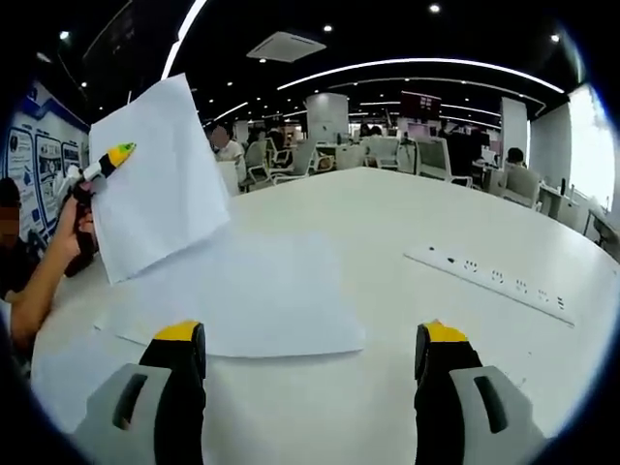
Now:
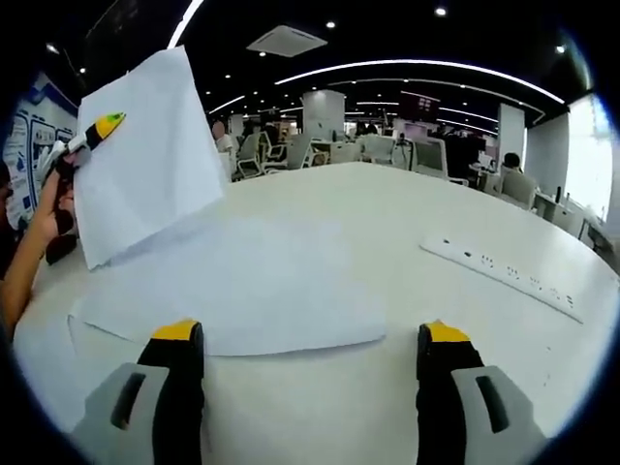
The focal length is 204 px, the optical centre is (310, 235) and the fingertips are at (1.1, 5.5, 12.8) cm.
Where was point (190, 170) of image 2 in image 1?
[200, 195]
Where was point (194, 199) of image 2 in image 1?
[202, 223]
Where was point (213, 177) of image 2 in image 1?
[219, 202]
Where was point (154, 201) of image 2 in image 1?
[168, 224]
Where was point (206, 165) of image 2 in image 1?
[212, 191]
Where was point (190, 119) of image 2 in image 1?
[195, 148]
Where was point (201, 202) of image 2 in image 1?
[209, 227]
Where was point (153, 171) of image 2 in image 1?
[166, 197]
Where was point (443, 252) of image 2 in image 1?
[427, 259]
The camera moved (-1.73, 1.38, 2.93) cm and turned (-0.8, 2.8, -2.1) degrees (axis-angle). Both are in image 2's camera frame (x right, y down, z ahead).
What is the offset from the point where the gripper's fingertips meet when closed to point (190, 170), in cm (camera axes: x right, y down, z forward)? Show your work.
In image 1: (200, 195)
Lens distortion: too large to triangulate
Estimated depth ≈ 20.0 cm
Right of the camera ≈ -14.0 cm
Down from the camera ≈ -7.5 cm
Offset = (right, down, depth) − fingertips = (-14.0, -7.5, 20.0) − (1.1, 5.5, 12.8) = (-15.1, -13.0, 7.2) cm
Between the fingers? no
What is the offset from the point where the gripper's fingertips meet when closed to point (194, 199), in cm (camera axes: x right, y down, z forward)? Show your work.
In image 1: (202, 223)
Lens distortion: too large to triangulate
Estimated depth ≈ 20.5 cm
Right of the camera ≈ -13.3 cm
Down from the camera ≈ -4.2 cm
Offset = (right, down, depth) − fingertips = (-13.3, -4.2, 20.5) − (1.1, 5.5, 12.8) = (-14.4, -9.7, 7.7) cm
Between the fingers? no
